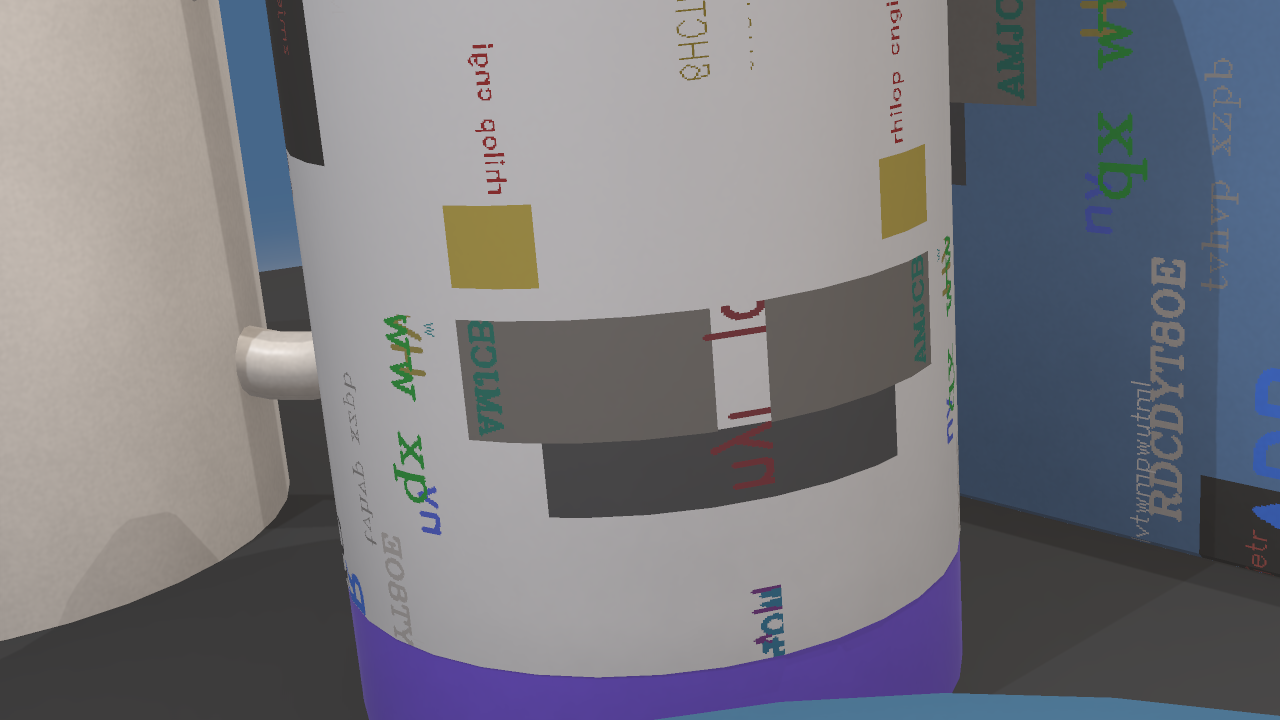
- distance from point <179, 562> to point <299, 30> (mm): 97
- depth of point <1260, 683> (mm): 173
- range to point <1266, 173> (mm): 184
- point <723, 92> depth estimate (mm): 139
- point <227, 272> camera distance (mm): 229
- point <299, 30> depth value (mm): 151
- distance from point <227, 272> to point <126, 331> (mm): 22
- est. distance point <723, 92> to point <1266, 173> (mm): 78
